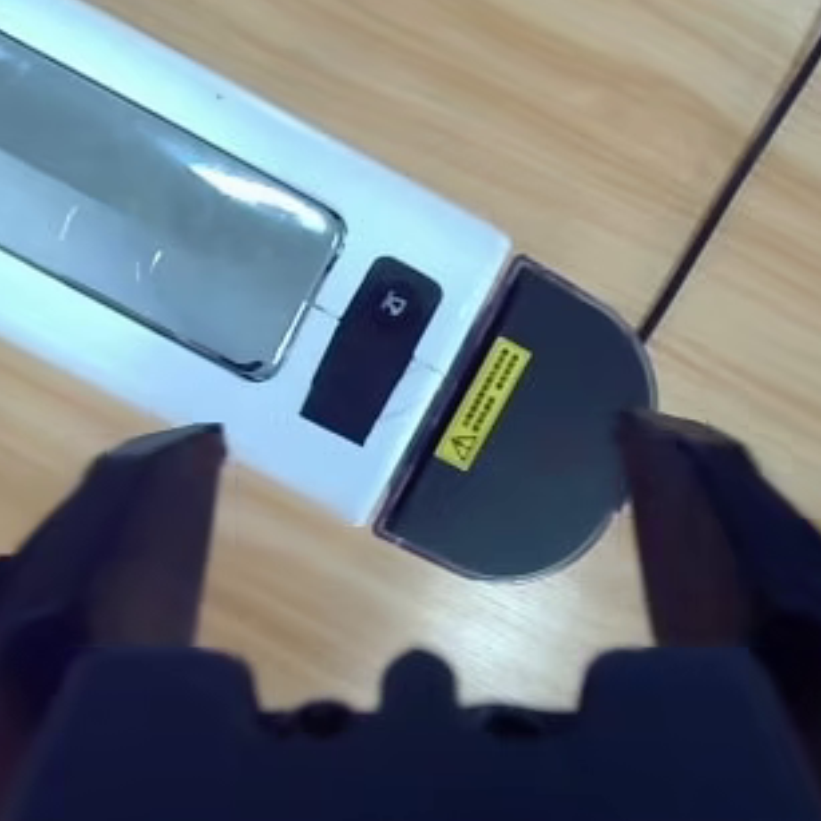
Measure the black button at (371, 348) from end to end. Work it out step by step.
Real size ≈ 4.7 cm
Endpoints: (332, 428), (412, 268)
Size in pixels = sqrt((412 - 332)^2 + (428 - 268)^2) = 179 px
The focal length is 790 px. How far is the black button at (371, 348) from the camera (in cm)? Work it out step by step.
Depth = focal length * real size / size in pixels = 790 * 4.7 / 179 = 20.7 cm
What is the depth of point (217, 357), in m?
0.212
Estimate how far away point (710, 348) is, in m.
0.430
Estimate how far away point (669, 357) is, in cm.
43.0
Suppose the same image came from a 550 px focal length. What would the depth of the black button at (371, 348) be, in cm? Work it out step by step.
Depth = focal length * real size / size in pixels = 550 * 4.7 / 179 = 14.4 cm
